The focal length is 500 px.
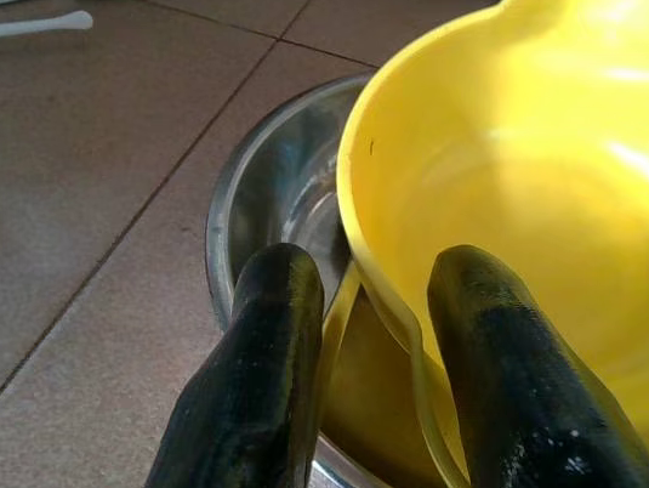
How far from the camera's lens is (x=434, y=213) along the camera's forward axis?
0.16 meters

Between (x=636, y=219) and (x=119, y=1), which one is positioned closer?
(x=636, y=219)

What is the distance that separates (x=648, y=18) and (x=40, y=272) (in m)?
0.20

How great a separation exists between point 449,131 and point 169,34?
15.3cm

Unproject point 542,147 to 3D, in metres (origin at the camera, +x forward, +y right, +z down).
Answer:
(0.173, 0.079, -0.035)

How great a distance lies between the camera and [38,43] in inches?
8.86

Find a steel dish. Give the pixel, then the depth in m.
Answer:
(273, 191), 0.169 m

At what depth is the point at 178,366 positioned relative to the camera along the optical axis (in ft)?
0.45

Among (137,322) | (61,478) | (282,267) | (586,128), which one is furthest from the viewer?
(586,128)

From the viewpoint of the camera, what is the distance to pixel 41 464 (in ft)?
0.40

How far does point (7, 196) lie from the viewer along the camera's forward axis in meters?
0.17

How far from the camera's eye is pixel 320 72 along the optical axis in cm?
23.6

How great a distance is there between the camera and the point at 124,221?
0.17 metres

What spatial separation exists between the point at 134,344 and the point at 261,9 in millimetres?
198

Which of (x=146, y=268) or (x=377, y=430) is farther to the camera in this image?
(x=146, y=268)

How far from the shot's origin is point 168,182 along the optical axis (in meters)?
0.18

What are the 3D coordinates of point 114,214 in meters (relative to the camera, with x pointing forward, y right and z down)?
(0.171, -0.072, -0.010)

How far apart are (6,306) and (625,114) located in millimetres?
205
